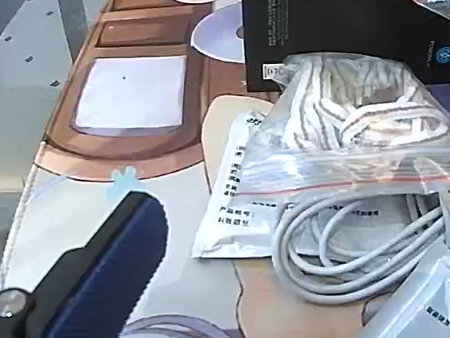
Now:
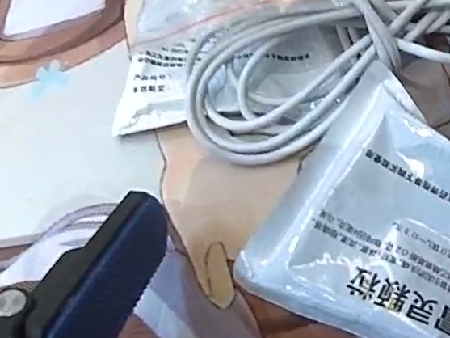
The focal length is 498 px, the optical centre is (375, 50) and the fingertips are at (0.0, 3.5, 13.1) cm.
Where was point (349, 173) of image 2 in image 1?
[410, 323]
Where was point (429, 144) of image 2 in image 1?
out of view
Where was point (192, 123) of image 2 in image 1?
[276, 263]
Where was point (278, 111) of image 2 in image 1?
[353, 263]
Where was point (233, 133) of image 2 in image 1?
[310, 275]
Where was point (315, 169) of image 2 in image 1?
[383, 318]
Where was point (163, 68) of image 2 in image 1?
[250, 205]
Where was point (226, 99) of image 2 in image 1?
[305, 244]
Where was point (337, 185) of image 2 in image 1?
[400, 332]
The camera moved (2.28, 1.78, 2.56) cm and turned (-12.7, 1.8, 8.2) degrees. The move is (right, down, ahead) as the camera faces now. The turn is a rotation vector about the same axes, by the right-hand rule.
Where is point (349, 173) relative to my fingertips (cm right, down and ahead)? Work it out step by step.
In image 1: (410, 323)
Lens distortion: too large to triangulate
Depth ≈ 12.0 cm
Right of the camera = (x - centre x) × depth / focal length = (349 - 375) × 12.0 / 498 = -0.6 cm
Down from the camera = (y - centre y) × depth / focal length = (173 - 50) × 12.0 / 498 = 3.0 cm
From the fingertips = (right, down, depth) - fingertips = (-0.6, 3.0, 12.0) - (0.0, 3.5, 13.1) = (-0.6, -0.5, -1.1) cm
Between the fingers? yes
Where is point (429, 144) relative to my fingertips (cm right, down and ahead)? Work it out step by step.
In image 1: out of view, so can't triangulate
Depth ≈ 12.2 cm
Right of the camera = (x - centre x) × depth / focal length = (429 - 375) × 12.2 / 498 = 1.3 cm
Down from the camera = (y - centre y) × depth / focal length = (144 - 50) × 12.2 / 498 = 2.3 cm
From the fingertips = (right, down, depth) - fingertips = (1.3, 2.3, 12.2) - (0.0, 3.5, 13.1) = (1.3, -1.2, -0.9) cm
Between the fingers? maybe
